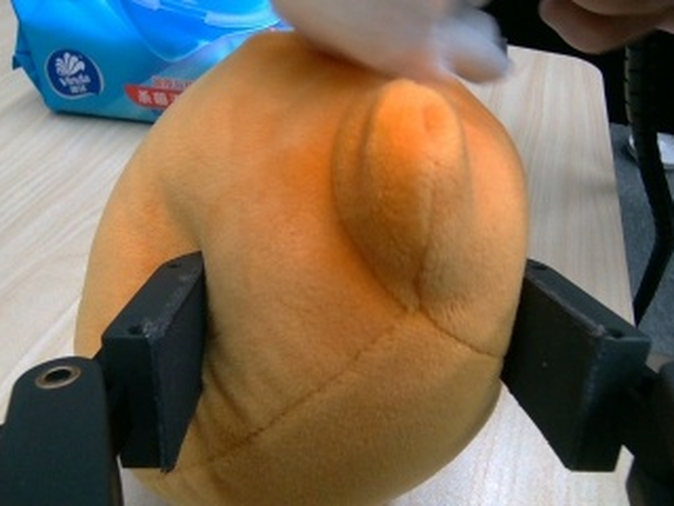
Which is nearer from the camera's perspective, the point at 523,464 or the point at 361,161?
the point at 361,161

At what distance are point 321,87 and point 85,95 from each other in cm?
23.4

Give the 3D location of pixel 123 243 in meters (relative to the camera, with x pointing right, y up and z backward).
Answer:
(-0.045, 0.002, -0.093)

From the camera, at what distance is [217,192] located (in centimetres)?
8.3

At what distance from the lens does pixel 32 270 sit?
0.195 m

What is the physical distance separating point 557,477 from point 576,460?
0.318ft

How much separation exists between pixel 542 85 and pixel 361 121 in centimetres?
32.2

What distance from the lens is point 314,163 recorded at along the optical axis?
0.077m

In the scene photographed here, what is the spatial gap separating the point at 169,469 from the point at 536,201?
0.233 metres

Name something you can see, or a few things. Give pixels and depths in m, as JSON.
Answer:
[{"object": "plush toy", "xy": [316, 277], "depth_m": 0.074}]

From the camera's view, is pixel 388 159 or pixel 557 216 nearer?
pixel 388 159

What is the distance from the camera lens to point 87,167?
24.4 centimetres

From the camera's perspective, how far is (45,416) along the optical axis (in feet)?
0.178

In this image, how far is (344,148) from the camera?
74 millimetres

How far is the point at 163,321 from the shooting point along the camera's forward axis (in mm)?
67

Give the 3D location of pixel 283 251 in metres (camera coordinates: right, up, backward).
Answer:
(-0.009, 0.000, -0.075)

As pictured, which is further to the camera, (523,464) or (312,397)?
(523,464)

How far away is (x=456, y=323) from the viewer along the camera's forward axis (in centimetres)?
7.6
